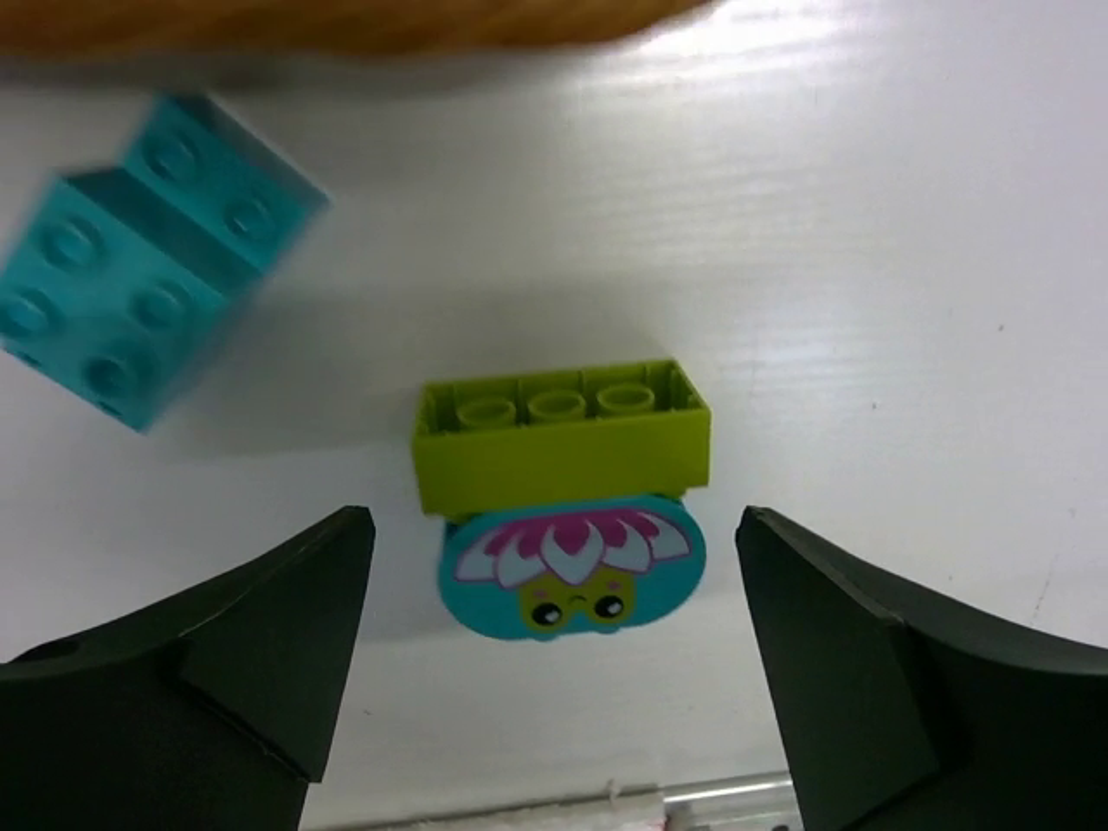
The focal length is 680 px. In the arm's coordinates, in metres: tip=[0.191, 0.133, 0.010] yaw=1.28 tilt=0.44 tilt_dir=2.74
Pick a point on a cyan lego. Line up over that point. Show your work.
Cyan lego: pixel (194, 154)
Going straight down, the gripper lands at: (553, 517)
Error right in the image ≈ -0.065 m
Error up in the image ≈ 0.075 m
Image right, in the arm's axes = (cos(yaw), sin(yaw)) = (cos(1.28), sin(1.28)) = (0.287, 0.958)
Image up, in the arm's axes = (-sin(yaw), cos(yaw)) = (-0.958, 0.287)
Move = error right * image right + error up * image up = -0.065 * (0.287, 0.958) + 0.075 * (-0.958, 0.287) = (-0.091, -0.041) m
Goal = tip + move = (0.191, 0.133) + (-0.091, -0.041) = (0.100, 0.092) m
Distance to move = sqrt((-0.091)^2 + (-0.041)^2) = 0.100 m
Already lined up (within 0.02 m)? 0.100 >= 0.02, so no
